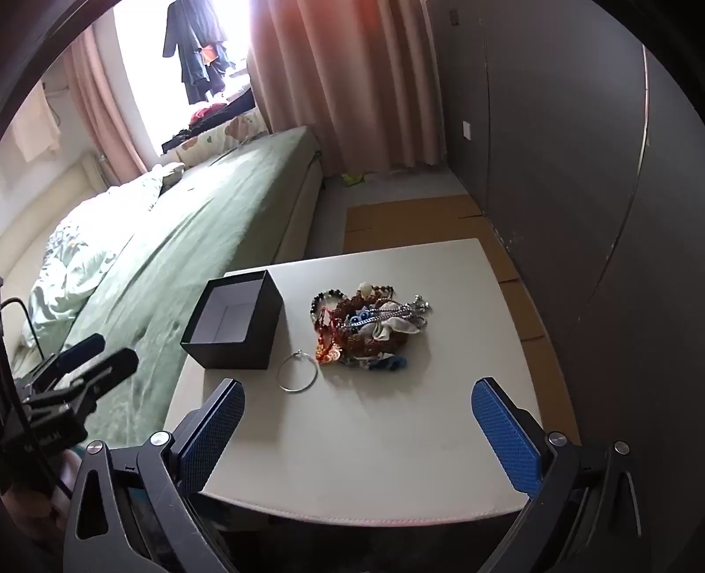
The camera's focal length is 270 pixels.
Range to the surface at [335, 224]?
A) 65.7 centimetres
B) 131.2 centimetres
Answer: B
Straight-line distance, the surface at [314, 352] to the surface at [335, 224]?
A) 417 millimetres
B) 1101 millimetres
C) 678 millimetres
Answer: B
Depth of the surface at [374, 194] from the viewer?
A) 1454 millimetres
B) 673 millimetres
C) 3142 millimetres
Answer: A
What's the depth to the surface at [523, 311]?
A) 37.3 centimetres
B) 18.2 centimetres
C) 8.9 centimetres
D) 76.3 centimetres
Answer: D
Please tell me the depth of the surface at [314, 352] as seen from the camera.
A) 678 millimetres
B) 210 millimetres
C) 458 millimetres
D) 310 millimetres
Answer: D
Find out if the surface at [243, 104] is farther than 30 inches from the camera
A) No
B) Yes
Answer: B
